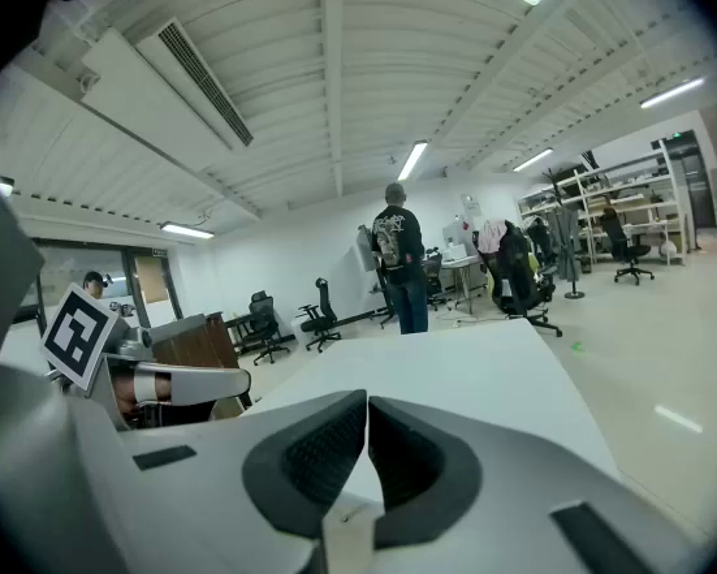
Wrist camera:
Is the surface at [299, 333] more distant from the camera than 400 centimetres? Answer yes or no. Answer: no
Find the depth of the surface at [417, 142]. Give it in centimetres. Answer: 220.6 centimetres
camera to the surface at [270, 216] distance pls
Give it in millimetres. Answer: 3968 millimetres
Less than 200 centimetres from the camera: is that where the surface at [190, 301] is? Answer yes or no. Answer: no
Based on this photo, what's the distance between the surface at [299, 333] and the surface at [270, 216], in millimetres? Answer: 2602 millimetres
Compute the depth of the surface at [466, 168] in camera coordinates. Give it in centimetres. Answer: 386.6 centimetres
